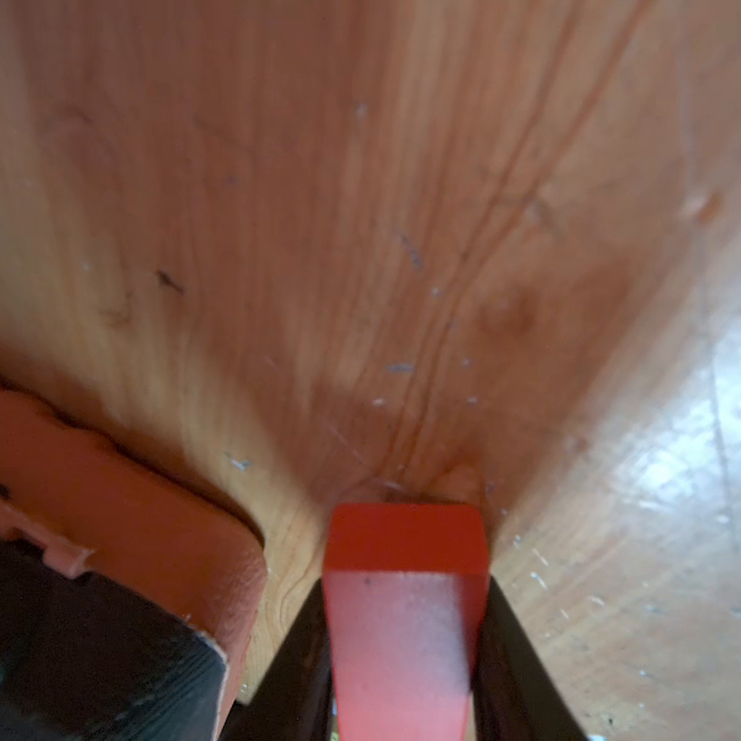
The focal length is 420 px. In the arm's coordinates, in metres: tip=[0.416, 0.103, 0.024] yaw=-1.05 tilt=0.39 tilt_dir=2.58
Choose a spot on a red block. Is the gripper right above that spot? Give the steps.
Red block: at (404, 554)
Where the gripper would land: (410, 599)
Gap right in the picture ≈ 0.001 m
Gap up in the picture ≈ 0.026 m
Picture right, in the arm's axes = (cos(yaw), sin(yaw)) = (cos(-1.05), sin(-1.05)) = (0.498, -0.867)
Picture up, in the arm's axes = (-sin(yaw), cos(yaw)) = (0.867, 0.498)
Move = gap right × picture right + gap up × picture up = 0.001 × (0.498, -0.867) + 0.026 × (0.867, 0.498) = (0.023, 0.012) m
Goal = tip + move = (0.416, 0.103) + (0.023, 0.012) = (0.439, 0.115) m
Distance to move = √(0.023² + 0.012²) = 0.026 m
Lined up (within 0.02 m)? 0.026 ≥ 0.02, so no
